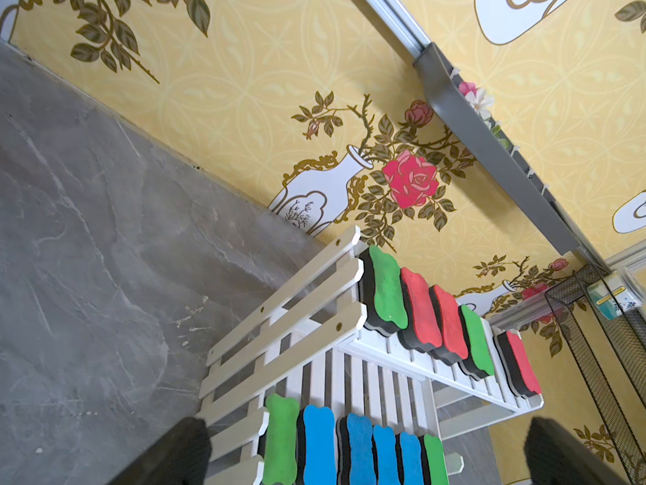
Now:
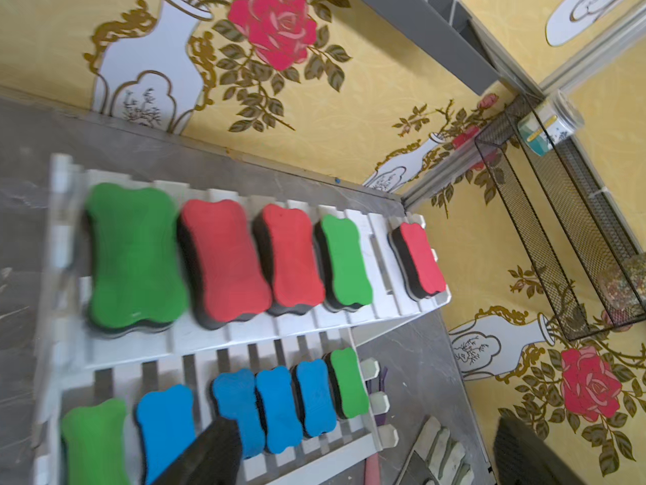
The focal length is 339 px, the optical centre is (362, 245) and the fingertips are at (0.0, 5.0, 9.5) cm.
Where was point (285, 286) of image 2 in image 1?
[448, 337]
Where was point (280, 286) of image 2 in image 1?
[446, 335]
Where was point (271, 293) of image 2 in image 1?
[440, 338]
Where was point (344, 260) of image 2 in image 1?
[476, 338]
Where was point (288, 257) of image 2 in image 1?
[449, 320]
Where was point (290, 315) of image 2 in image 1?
[442, 362]
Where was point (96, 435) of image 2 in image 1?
[281, 417]
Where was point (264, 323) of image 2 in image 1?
[428, 361]
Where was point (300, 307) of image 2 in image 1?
[453, 356]
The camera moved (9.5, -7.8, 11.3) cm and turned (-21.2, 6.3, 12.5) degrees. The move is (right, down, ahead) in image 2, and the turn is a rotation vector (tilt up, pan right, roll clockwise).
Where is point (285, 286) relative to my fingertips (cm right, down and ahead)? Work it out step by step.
Match in image 1: (448, 337)
Lens distortion: small
Corrected for the turn = (448, 337) rotated by (21.2, -6.3, -12.5) degrees = (411, 194)
Shift in x = 411 - 285 = 126 px
Pixels from centre = 411 - 362 = 49 px
Depth = (focal length * move right - pixels from centre * move ahead) / shift = (339 * 9.5 - 49 * 11.3) / 126 = (3220.5 - 553.7) / 126 = 2666.8 / 126 = 21.2 cm
Right of the camera: about -4.8 cm
Down from the camera: about 2.4 cm
From the fingertips = (right, down, depth) - fingertips = (-4.8, 2.4, 21.2) - (0.0, 5.0, 9.5) = (-4.8, -2.6, 11.7) cm
Between the fingers? no
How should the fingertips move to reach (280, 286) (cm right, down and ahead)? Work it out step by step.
Match in image 1: (446, 335)
Lens distortion: small
Corrected for the turn = (446, 335) rotated by (21.2, -6.3, -12.5) degrees = (409, 192)
Shift in x = 409 - 280 = 129 px
Pixels from centre = 409 - 362 = 47 px
Depth = (focal length * move right - pixels from centre * move ahead) / shift = (339 * 9.5 - 47 * 11.3) / 129 = (3220.5 - 531.1) / 129 = 2689.4 / 129 = 20.8 cm
Right of the camera = (x - centre x) * depth / focal length = (280 - 362) * 20.8 / 339 = -5.0 cm
Down from the camera = (y - centre y) * depth / focal length = (286 - 245) * 20.8 / 339 = 2.5 cm
From the fingertips = (right, down, depth) - fingertips = (-5.0, 2.5, 20.8) - (0.0, 5.0, 9.5) = (-5.0, -2.5, 11.3) cm
Between the fingers? no
